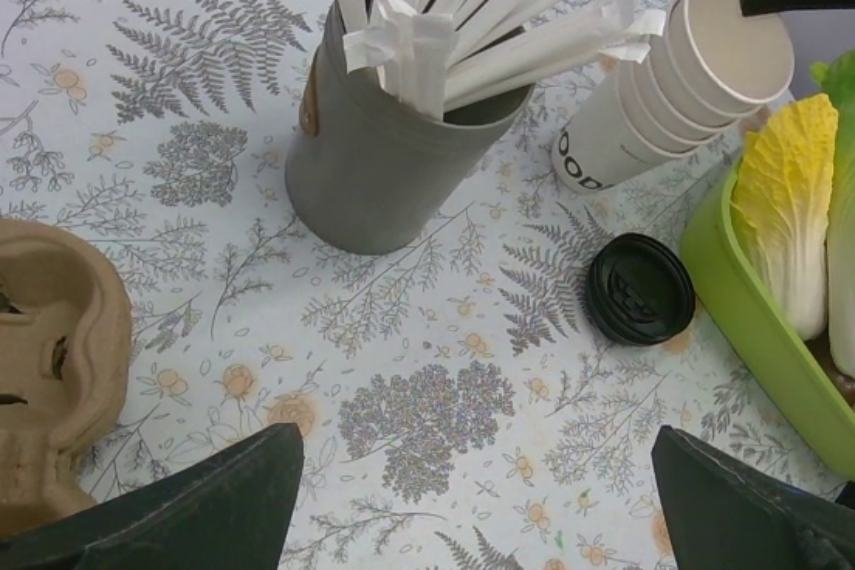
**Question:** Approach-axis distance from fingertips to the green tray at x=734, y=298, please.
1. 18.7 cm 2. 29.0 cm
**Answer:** 2

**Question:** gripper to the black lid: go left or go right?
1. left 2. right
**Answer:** 2

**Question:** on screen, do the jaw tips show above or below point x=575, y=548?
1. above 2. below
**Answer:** 1

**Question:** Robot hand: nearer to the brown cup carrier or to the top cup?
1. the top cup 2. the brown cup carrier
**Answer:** 2

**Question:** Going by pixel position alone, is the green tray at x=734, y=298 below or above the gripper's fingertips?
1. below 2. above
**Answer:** 2

